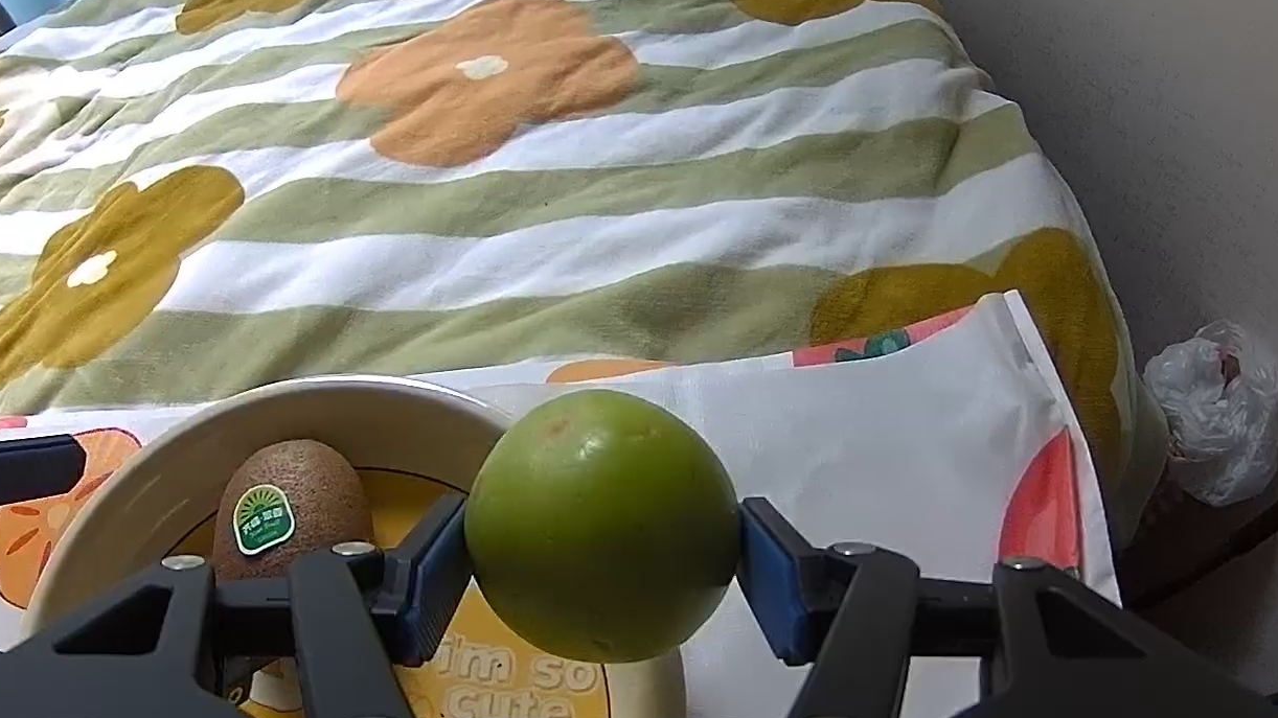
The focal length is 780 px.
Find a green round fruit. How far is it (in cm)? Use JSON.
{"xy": [600, 520], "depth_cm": 11.7}
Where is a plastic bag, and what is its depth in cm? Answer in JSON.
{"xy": [1215, 406], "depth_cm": 51.2}
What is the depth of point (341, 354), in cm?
52.7
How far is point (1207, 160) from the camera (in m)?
0.542
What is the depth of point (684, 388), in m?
0.267
